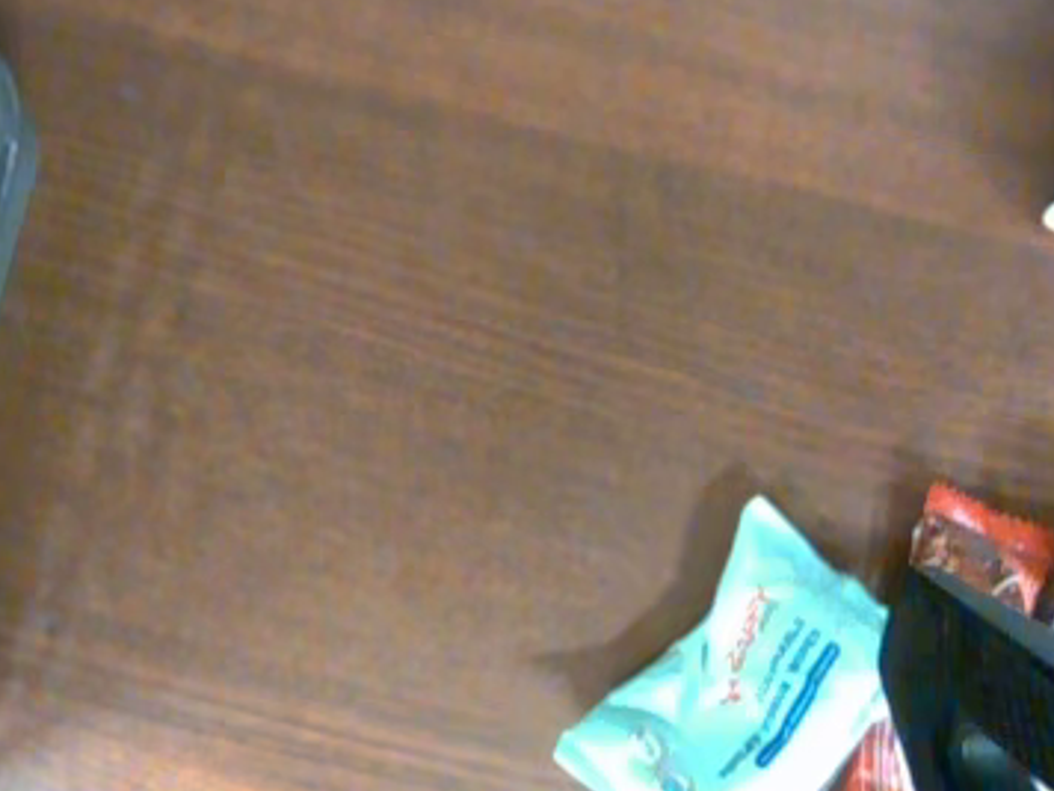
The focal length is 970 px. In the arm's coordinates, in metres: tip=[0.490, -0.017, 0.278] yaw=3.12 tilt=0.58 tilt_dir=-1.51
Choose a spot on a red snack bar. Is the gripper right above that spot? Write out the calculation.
Red snack bar: at (984, 546)
Going straight down, the gripper lands at: (455, 461)
Offset right in the image ~ 0.197 m
Offset up in the image ~ -0.029 m
Image right, in the arm's axes = (cos(yaw), sin(yaw)) = (cos(3.12), sin(3.12)) = (-1.000, 0.022)
Image up, in the arm's axes = (-sin(yaw), cos(yaw)) = (-0.022, -1.000)
Move = offset right * image right + offset up * image up = 0.197 * (-1.000, 0.022) + (-0.029) * (-0.022, -1.000) = (-0.196, 0.033) m
Target = tip + move = (0.490, -0.017) + (-0.196, 0.033) = (0.294, 0.016) m
Length of the move = sqrt((-0.196)**2 + 0.033**2) = 0.199 m
Lined up (within 0.02 m)? 0.199 >= 0.02, so no
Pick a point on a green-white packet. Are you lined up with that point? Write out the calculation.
Green-white packet: at (726, 730)
Going straight down, the gripper lands at: (455, 461)
Offset right in the image ~ 0.098 m
Offset up in the image ~ -0.093 m
Image right, in the arm's axes = (cos(yaw), sin(yaw)) = (cos(3.12), sin(3.12)) = (-1.000, 0.022)
Image up, in the arm's axes = (-sin(yaw), cos(yaw)) = (-0.022, -1.000)
Move = offset right * image right + offset up * image up = 0.098 * (-1.000, 0.022) + (-0.093) * (-0.022, -1.000) = (-0.096, 0.095) m
Target = tip + move = (0.490, -0.017) + (-0.096, 0.095) = (0.394, 0.078) m
Length of the move = sqrt((-0.096)**2 + 0.095**2) = 0.135 m
Lined up (within 0.02 m)? 0.135 >= 0.02, so no
